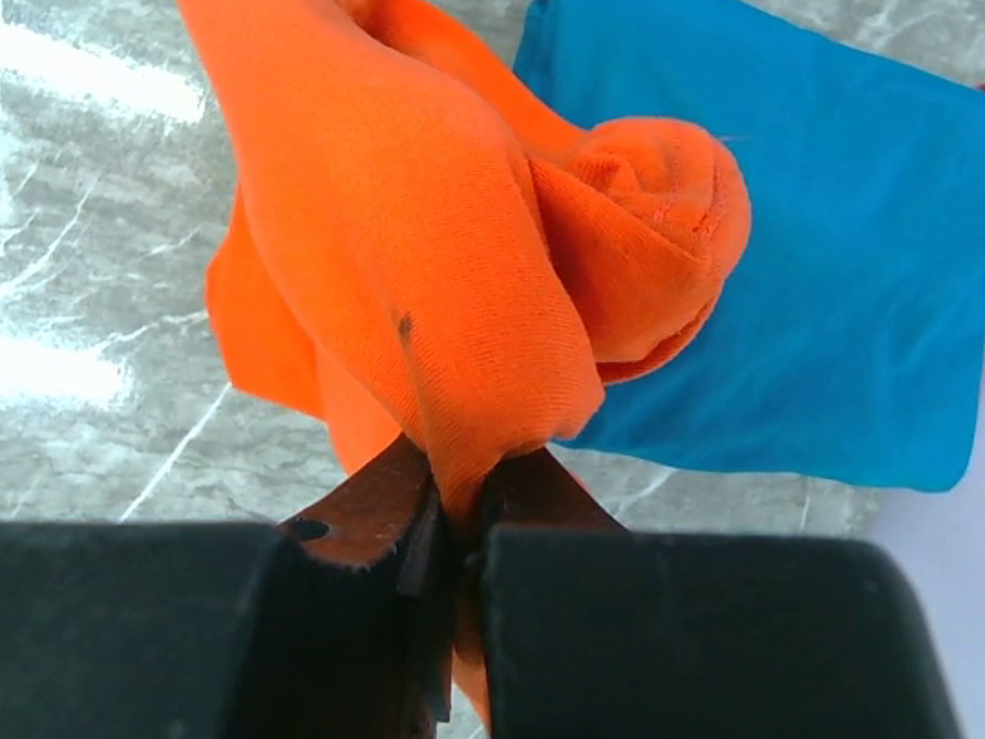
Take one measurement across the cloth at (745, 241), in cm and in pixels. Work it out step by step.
True size: about 20.5 cm
Edges: (665, 463), (821, 37)
Apparent size = sqrt((821 - 665)^2 + (463 - 37)^2) = 454 px
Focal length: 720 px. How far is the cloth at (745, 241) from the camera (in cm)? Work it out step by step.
Depth = focal length * true size / apparent size = 720 * 20.5 / 454 = 32.5 cm
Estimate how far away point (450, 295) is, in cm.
10.4
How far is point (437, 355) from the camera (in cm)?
10.2
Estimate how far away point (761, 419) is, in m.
0.329
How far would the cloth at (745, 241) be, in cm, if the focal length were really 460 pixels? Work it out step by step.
Depth = focal length * true size / apparent size = 460 * 20.5 / 454 = 20.8 cm
